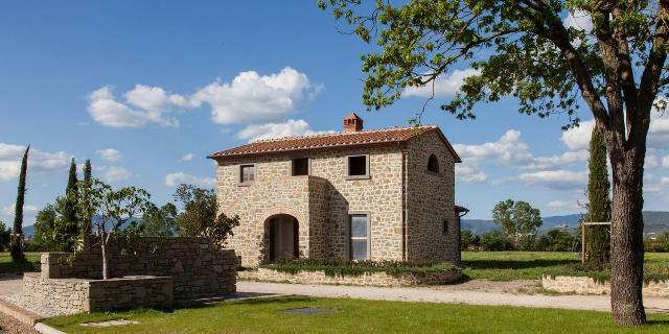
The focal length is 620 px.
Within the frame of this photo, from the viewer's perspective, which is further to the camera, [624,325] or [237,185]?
[237,185]

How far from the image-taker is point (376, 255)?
23.4 meters

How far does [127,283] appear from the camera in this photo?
13.4m

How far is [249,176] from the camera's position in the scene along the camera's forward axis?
26938mm

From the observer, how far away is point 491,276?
2088 centimetres

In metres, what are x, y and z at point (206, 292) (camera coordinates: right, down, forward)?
(-3.43, 3.38, 16.61)

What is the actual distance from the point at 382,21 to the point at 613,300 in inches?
256

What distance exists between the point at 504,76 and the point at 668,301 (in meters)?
6.81

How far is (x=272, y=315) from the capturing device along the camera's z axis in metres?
12.0

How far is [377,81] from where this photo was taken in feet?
39.0

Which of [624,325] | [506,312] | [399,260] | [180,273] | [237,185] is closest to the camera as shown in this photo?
[624,325]

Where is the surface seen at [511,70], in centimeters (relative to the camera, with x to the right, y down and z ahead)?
(369, -201, 1290)

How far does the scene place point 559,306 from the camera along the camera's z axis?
1359 centimetres

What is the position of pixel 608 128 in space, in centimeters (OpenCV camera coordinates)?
(483, -67, 1089)

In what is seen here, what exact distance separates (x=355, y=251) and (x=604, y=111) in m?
14.3

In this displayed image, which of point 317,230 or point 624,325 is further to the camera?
point 317,230

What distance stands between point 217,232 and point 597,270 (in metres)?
14.1

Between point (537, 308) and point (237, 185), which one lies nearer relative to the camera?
point (537, 308)

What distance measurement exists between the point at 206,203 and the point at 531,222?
163 ft

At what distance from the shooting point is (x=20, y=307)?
14000 mm

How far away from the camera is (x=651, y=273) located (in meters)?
16.1

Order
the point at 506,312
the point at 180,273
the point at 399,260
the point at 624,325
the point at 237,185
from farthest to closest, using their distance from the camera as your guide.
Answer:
the point at 237,185 > the point at 399,260 > the point at 180,273 > the point at 506,312 > the point at 624,325

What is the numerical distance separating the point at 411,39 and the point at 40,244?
4173 cm
